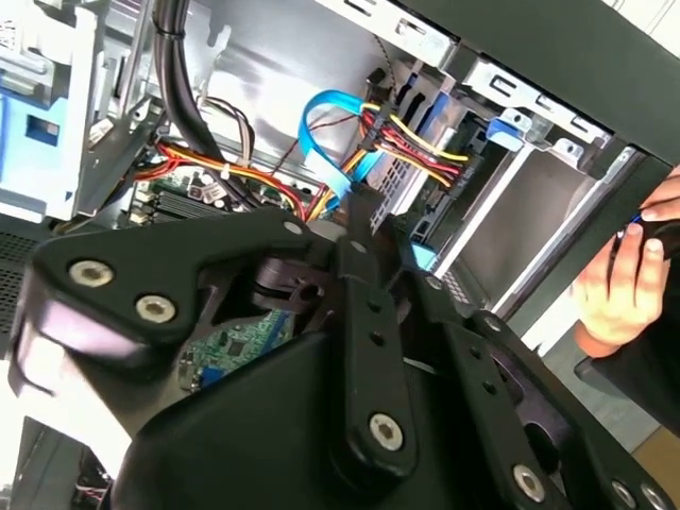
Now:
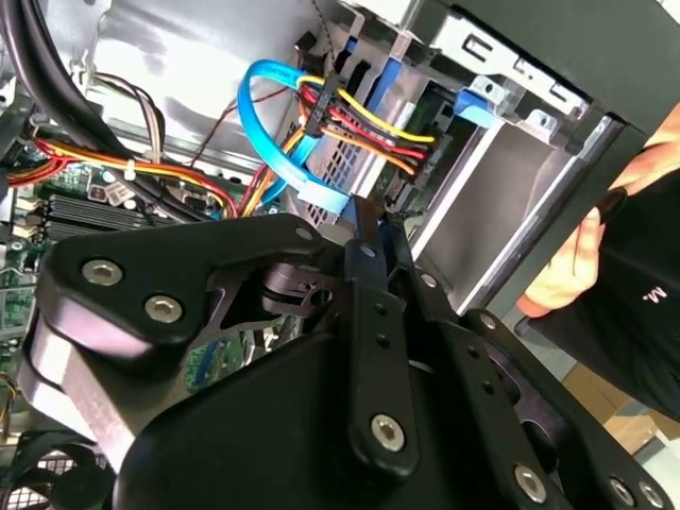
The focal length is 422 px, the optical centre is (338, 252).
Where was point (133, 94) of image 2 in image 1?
[233, 114]
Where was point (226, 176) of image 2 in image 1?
[299, 187]
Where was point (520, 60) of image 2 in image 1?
[541, 96]
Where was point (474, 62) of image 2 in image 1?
[500, 97]
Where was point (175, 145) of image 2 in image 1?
[261, 157]
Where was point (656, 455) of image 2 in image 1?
out of view
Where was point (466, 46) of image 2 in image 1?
[493, 84]
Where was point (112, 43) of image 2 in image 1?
[222, 74]
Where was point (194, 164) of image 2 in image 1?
[274, 174]
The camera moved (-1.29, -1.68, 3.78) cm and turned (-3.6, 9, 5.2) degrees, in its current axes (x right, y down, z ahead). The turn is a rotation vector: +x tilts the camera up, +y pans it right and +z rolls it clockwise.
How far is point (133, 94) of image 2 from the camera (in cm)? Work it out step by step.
Same point in image 1: (233, 114)
Lens distortion: small
With the camera's turn undone = (233, 114) rotated by (3.6, -9, -5.2) degrees = (141, 89)
Disparity in x = 141 - 133 = 8 px, too small to triangulate
Depth ~ 22.7 cm
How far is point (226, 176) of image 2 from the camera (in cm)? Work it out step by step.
Same point in image 1: (299, 187)
Lens distortion: small
With the camera's turn undone = (299, 187) rotated by (3.6, -9, -5.2) degrees = (222, 164)
Disparity in y = 164 - 176 = -12 px
Pixels from centre = 164 - 252 = -88 px
Depth = (focal length * move down - pixels from centre * move ahead) / disparity = (422 * (-1.68) - (-88) * 3.78) / (-12) = (-708.96 - (-332.64)) / (-12) = -376.32 / (-12) = 31.4 cm
